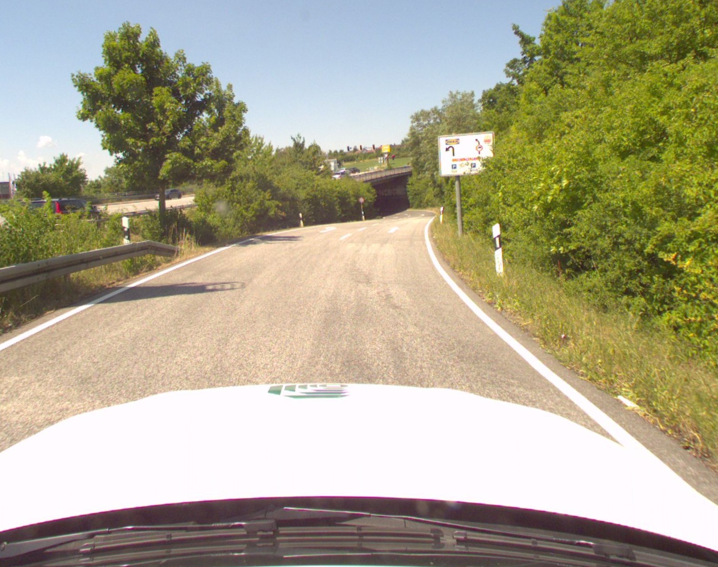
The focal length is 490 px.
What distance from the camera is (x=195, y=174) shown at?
14604mm

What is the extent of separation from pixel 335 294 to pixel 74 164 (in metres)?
61.9

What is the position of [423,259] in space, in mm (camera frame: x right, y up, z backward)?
(1530, 631, -12564)

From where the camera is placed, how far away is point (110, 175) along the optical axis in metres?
65.3

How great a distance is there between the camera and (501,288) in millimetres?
7808

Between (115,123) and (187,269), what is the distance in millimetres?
6778

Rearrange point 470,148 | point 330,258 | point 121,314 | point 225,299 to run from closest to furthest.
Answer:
point 121,314, point 225,299, point 330,258, point 470,148

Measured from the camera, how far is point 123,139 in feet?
47.1

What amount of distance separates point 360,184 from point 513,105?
1349 inches

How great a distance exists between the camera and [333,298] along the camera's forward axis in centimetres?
758

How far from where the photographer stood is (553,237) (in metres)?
8.65

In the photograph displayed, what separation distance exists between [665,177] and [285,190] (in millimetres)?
25576

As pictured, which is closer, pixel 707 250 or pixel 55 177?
pixel 707 250

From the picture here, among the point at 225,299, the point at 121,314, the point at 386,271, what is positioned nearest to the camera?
the point at 121,314

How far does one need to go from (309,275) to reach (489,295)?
343cm

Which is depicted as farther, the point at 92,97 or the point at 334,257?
the point at 92,97

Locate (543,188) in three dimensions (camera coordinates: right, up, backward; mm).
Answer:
(3095, 1633, -8648)

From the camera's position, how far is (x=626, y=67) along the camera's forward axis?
1038 centimetres

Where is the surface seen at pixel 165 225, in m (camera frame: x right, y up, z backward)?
(-6.51, 1.86, -15.73)

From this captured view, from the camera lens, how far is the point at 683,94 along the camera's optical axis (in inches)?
234

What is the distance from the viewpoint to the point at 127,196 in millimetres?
66824

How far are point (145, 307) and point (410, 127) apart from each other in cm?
5113

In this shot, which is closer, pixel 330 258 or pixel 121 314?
pixel 121 314
